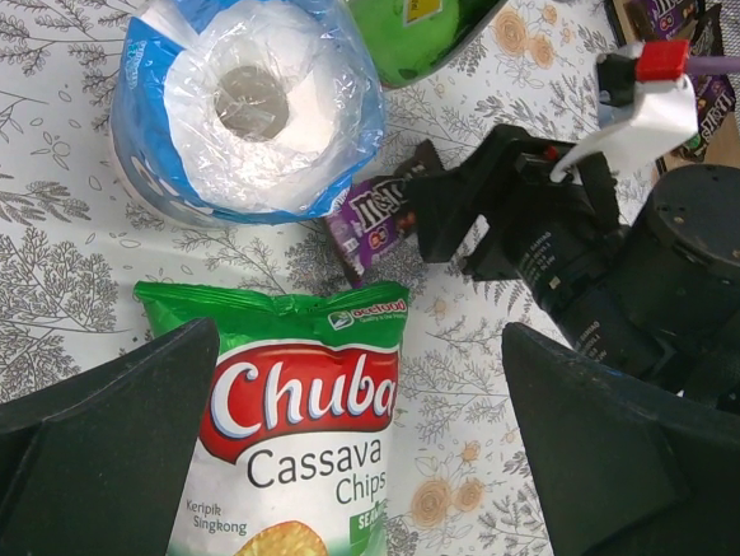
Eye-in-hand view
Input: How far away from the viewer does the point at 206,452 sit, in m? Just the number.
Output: 0.250
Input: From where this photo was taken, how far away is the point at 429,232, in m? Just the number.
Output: 0.335
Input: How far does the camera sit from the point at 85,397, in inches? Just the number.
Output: 3.4
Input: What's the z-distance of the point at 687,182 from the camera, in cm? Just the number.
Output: 19.9
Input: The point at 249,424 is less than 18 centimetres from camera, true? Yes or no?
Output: no
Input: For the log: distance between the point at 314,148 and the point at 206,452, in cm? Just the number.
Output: 15.9
